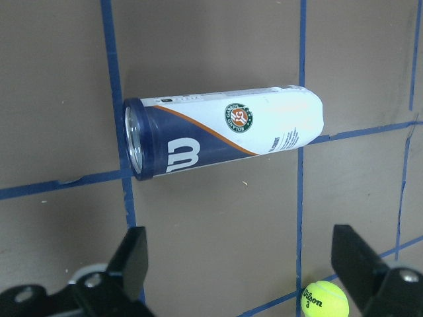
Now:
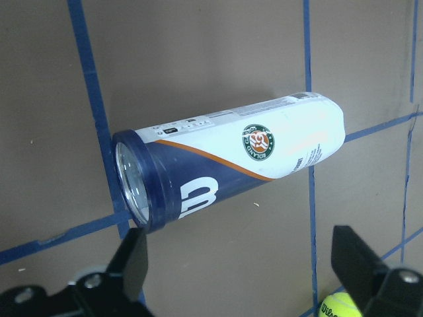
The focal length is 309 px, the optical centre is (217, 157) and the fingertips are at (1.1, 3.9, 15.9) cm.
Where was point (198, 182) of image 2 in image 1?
[182, 141]
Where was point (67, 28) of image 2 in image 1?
[97, 18]
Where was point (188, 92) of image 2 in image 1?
[190, 77]
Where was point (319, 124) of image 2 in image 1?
[297, 110]
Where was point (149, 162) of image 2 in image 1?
[145, 121]
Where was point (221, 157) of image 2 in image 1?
[204, 124]
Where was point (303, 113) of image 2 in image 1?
[283, 101]
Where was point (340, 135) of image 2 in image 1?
[319, 124]
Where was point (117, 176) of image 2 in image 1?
[125, 138]
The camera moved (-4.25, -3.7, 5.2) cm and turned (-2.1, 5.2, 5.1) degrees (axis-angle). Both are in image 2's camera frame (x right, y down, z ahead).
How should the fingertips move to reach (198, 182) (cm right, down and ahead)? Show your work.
In image 1: (182, 141)
Lens distortion: small
With the camera's turn undone = (182, 141) rotated by (2.1, -5.2, -5.1) degrees = (151, 134)
Disparity in y = 134 - 182 = -48 px
Pixels from centre = 134 - 157 = -23 px
Depth = (focal length * move down - pixels from centre * move ahead) / disparity = (309 * (-3.7) - (-23) * 5.2) / (-48) = (-1143.3 - (-119.6)) / (-48) = -1023.7 / (-48) = 21.3 cm
Right of the camera = (x - centre x) * depth / focal length = (198 - 217) * 21.3 / 309 = -1.3 cm
Down from the camera = (y - centre y) * depth / focal length = (182 - 157) * 21.3 / 309 = 1.7 cm
From the fingertips = (right, down, depth) - fingertips = (-1.3, 1.7, 21.3) - (1.1, 3.9, 15.9) = (-2.4, -2.2, 5.4) cm
Would the fingertips close on that exact spot? no
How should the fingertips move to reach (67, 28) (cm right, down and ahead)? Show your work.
In image 1: (97, 18)
Lens distortion: small
With the camera's turn undone = (97, 18) rotated by (2.1, -5.2, -5.1) degrees = (48, 11)
Disparity in x = 48 - 67 = -19 px
Pixels from centre = 48 - 217 = -169 px
Depth = (focal length * move right - pixels from centre * move ahead) / disparity = (309 * (-4.25) - (-169) * 5.2) / (-19) = (-1313.25 - (-878.8)) / (-19) = -434.45 / (-19) = 22.9 cm
Right of the camera = (x - centre x) * depth / focal length = (67 - 217) * 22.9 / 309 = -11.1 cm
Down from the camera = (y - centre y) * depth / focal length = (28 - 157) * 22.9 / 309 = -9.6 cm
From the fingertips = (right, down, depth) - fingertips = (-11.1, -9.6, 22.9) - (1.1, 3.9, 15.9) = (-12.2, -13.5, 7.0) cm
Would the fingertips close on that exact spot? no
